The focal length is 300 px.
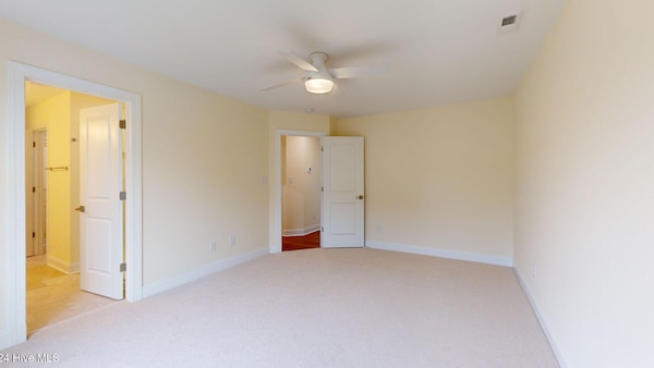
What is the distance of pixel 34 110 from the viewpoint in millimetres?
4532

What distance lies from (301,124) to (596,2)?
4099mm

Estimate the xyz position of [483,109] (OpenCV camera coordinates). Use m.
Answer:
(2.32, -1.11, 4.41)

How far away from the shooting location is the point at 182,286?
347 cm

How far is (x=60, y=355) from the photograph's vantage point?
2.12 meters

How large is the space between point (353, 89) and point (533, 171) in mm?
2160

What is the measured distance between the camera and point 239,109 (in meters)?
4.36

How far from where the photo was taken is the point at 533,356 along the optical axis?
2.13m

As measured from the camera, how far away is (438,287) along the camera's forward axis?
3428mm

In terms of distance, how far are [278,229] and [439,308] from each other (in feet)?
9.54

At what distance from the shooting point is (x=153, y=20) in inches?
84.2

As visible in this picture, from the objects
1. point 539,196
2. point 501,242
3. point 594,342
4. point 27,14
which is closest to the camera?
point 594,342

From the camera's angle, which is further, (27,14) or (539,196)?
(539,196)

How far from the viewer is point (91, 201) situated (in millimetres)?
3270

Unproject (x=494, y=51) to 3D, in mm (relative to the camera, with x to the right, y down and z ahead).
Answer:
(1513, -1200, 2679)

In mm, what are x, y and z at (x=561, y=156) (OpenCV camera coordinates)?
(1606, -191, 2042)

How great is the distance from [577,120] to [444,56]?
1.35 m

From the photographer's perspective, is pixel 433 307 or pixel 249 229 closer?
pixel 433 307

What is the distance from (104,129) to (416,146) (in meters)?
4.32

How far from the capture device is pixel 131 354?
2.13 metres

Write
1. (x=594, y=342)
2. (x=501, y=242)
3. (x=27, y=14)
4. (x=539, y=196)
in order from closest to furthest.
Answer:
1. (x=594, y=342)
2. (x=27, y=14)
3. (x=539, y=196)
4. (x=501, y=242)

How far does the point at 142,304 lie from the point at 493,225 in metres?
4.57
